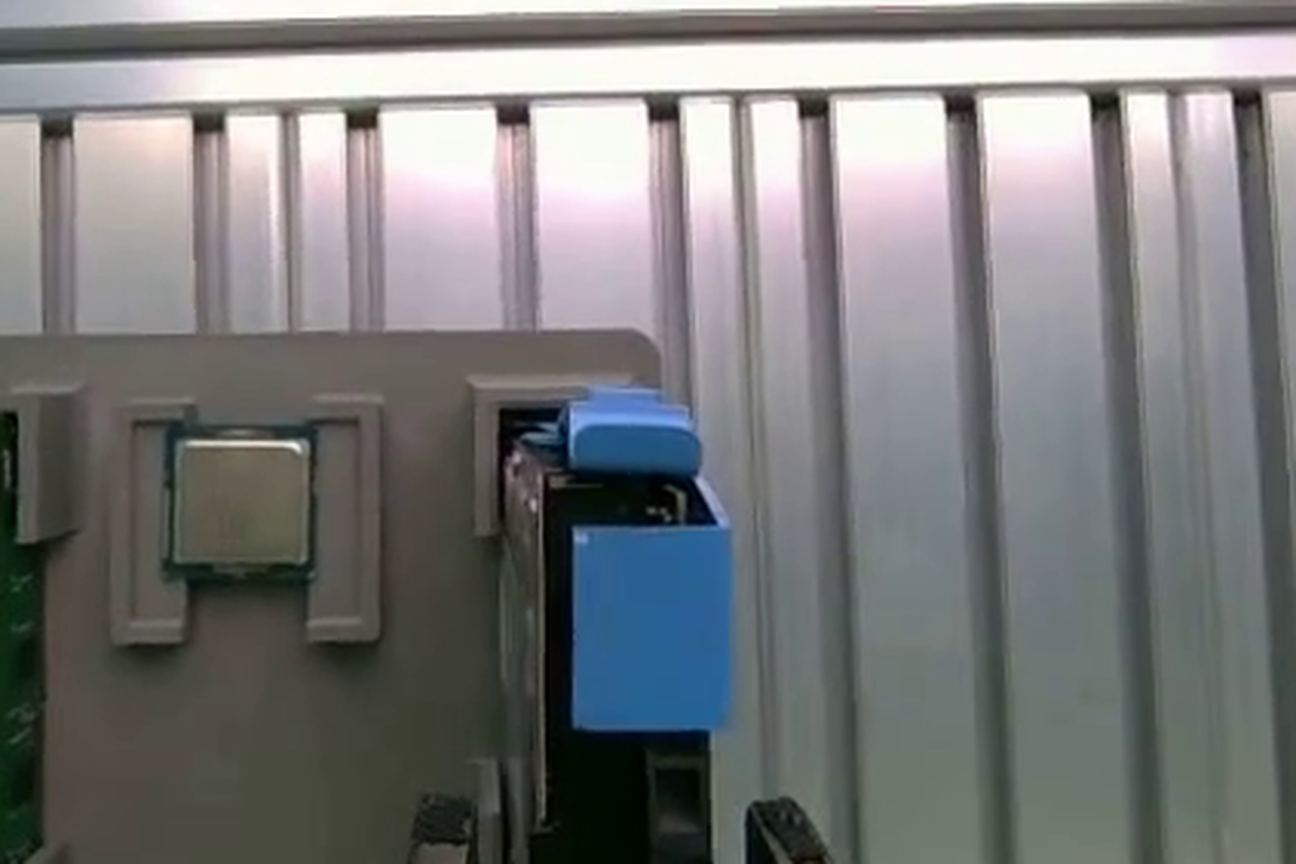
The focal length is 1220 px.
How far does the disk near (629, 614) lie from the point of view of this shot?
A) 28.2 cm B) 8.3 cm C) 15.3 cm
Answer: C
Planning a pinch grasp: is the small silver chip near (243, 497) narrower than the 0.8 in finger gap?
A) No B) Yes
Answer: A
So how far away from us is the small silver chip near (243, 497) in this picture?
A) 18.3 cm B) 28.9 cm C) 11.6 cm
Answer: B
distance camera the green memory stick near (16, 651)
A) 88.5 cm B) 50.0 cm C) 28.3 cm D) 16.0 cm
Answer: C
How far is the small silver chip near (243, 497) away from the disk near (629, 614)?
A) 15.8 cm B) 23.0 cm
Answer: A
